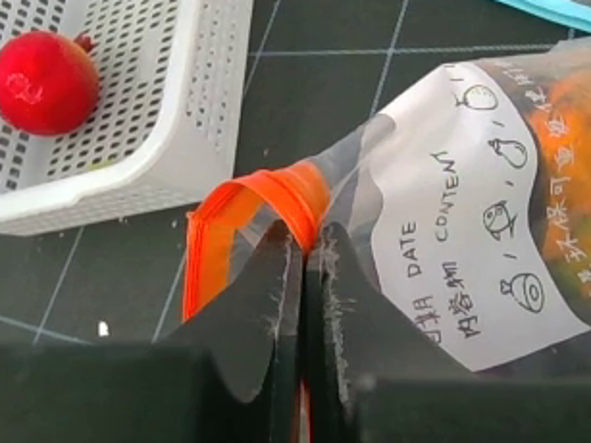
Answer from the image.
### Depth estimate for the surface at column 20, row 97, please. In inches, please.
20.8 in

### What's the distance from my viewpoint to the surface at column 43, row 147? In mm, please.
589 mm

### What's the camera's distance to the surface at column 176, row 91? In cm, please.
38.4 cm

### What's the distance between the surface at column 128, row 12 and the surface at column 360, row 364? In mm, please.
578 mm

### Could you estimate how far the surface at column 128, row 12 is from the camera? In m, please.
0.610 m

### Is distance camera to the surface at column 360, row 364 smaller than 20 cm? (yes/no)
yes

